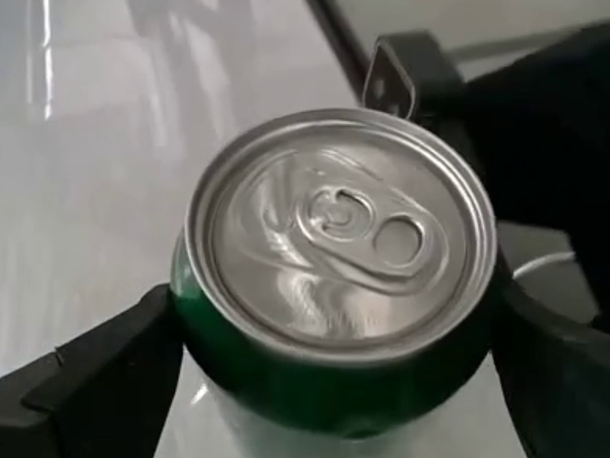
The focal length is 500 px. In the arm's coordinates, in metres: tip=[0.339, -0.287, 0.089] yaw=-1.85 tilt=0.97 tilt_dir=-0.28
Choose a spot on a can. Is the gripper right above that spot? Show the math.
Can: pixel (336, 253)
Where the gripper would land: (340, 314)
Offset right in the image ~ -0.002 m
Offset up in the image ~ 0.000 m
Image right, in the arm's axes = (cos(yaw), sin(yaw)) = (cos(-1.85), sin(-1.85)) = (-0.276, -0.961)
Image up, in the arm's axes = (-sin(yaw), cos(yaw)) = (0.961, -0.276)
Move = offset right * image right + offset up * image up = -0.002 * (-0.276, -0.961) + 0.000 * (0.961, -0.276) = (0.001, 0.002) m
New position = tip + move = (0.339, -0.287) + (0.001, 0.002) = (0.340, -0.285) m
Length of the move = sqrt(0.001**2 + 0.002**2) = 0.002 m
Lined up (within 0.02 m)? 0.002 < 0.02, so yes
